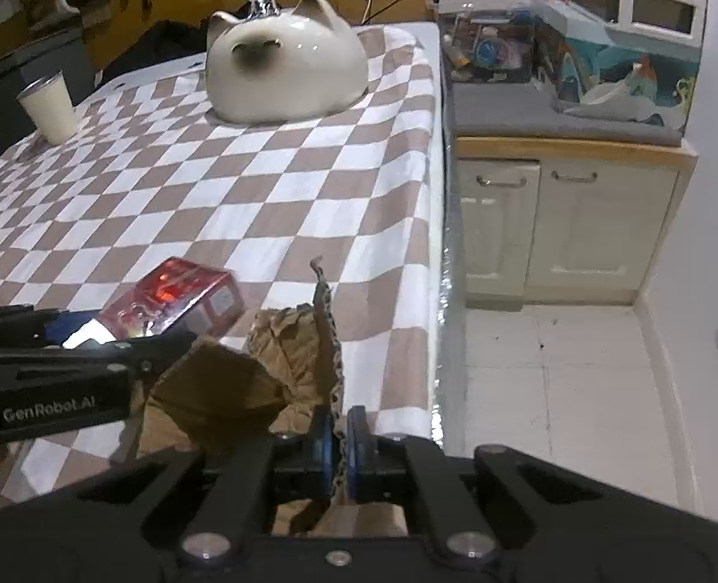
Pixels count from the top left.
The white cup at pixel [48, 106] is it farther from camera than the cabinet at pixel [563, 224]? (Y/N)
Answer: N
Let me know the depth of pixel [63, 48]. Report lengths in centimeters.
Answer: approximately 116.3 centimeters
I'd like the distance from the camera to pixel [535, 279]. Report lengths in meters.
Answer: approximately 1.098 meters
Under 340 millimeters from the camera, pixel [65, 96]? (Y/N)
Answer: N
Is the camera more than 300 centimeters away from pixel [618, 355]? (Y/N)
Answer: N
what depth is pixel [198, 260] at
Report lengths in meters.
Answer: approximately 0.279 meters
